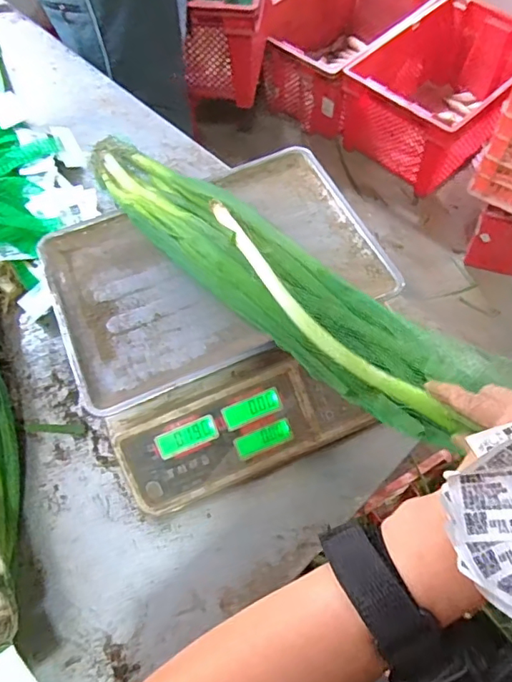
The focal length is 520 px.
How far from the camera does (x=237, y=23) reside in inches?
54.23

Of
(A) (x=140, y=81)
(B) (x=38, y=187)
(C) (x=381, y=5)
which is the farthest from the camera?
(C) (x=381, y=5)

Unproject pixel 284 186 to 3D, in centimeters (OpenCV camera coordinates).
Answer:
(3.5, -18.5, 62.1)

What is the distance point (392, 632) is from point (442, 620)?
0.022 metres

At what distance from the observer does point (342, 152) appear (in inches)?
79.92

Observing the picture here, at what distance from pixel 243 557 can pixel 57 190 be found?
0.543 m

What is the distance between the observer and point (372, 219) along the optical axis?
1.739m

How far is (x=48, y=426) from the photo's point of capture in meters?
0.599

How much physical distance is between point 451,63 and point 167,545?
2183 mm

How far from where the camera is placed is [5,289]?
66.2 centimetres

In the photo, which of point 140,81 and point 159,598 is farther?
point 140,81

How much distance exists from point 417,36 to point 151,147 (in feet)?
5.292

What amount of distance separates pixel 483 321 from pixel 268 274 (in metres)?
1.435

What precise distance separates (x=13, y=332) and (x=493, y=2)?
211.8 cm

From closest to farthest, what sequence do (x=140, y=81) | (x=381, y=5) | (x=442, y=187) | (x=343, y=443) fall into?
(x=343, y=443)
(x=140, y=81)
(x=442, y=187)
(x=381, y=5)

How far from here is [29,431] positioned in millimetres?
596

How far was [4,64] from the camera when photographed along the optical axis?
2.962 feet

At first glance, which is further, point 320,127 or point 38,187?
point 320,127

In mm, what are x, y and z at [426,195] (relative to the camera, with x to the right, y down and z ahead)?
(609, -519, 1848)

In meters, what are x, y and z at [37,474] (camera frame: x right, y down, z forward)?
(-0.242, 0.148, 0.573)

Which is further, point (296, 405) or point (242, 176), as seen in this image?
point (242, 176)

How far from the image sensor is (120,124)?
2.739 feet

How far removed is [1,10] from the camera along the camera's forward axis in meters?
1.000
